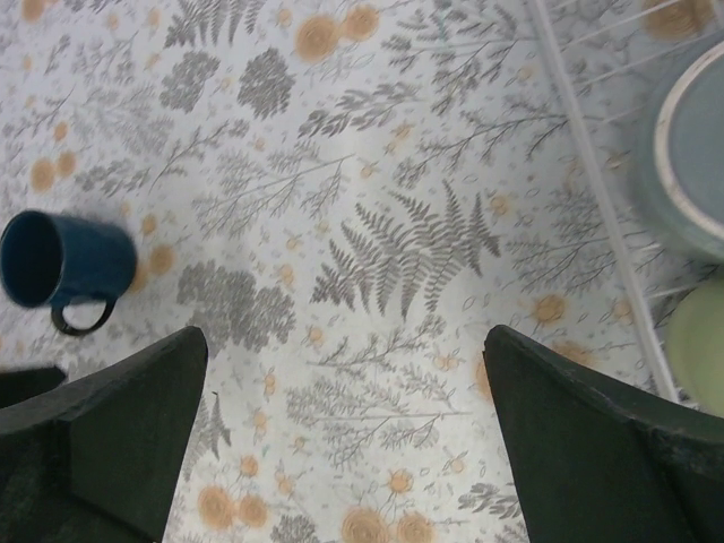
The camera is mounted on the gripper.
the green cup at pixel 723,351 depth value:
20.1 centimeters
greater camera distance (the surface at 317,215, the surface at 509,335):
The surface at 317,215
closer: the surface at 72,414 or the surface at 498,354:
The surface at 72,414
the surface at 91,39 to the surface at 420,71 depth separation:
13.7 centimeters
